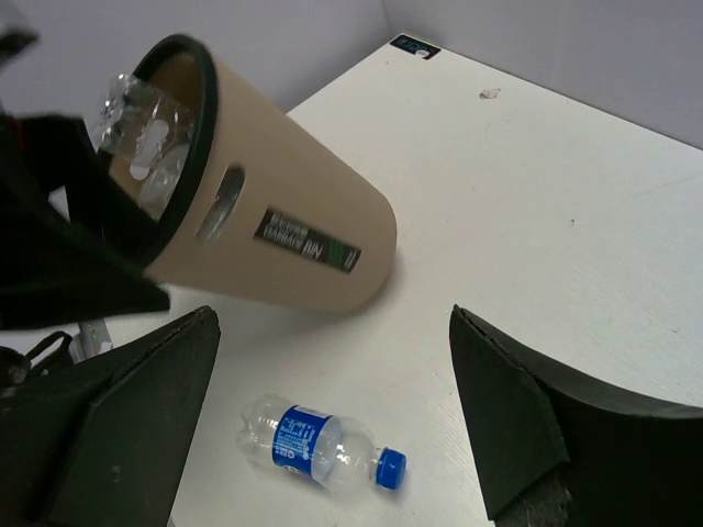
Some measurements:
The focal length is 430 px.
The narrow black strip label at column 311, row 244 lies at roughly 356 mm from the camera.
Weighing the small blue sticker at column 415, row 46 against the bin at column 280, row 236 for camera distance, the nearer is the bin.
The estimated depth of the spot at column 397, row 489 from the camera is 357 mm.
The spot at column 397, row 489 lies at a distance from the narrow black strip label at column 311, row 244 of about 217 mm.
